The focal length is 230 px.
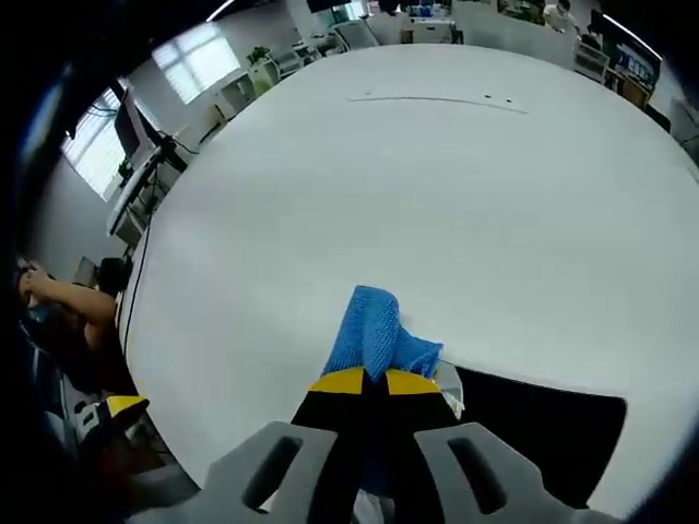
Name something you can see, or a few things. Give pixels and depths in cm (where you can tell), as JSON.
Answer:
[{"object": "blue cloth", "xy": [371, 333], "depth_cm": 10.6}, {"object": "mirror", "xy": [535, 431]}, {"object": "round white table", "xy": [437, 197], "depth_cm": 16.8}]

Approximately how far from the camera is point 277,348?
146mm

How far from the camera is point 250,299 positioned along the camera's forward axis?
0.171m

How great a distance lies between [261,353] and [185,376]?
10.7 centimetres

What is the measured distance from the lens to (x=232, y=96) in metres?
2.872

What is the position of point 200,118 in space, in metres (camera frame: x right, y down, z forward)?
(-2.845, -2.612, 2.678)

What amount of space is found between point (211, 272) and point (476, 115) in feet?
1.164

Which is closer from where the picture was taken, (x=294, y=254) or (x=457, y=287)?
(x=457, y=287)

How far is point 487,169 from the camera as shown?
0.168m

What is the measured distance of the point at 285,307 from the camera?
15.9 centimetres

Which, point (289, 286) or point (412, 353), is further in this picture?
point (289, 286)

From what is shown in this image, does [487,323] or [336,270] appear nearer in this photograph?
[487,323]

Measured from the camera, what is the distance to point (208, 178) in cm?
32.8

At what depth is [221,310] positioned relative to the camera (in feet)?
0.573

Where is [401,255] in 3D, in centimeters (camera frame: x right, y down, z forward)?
(2.7, -0.7, 15.4)

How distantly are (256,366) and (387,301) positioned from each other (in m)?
0.110

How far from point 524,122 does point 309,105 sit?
0.361 metres

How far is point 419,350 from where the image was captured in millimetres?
107
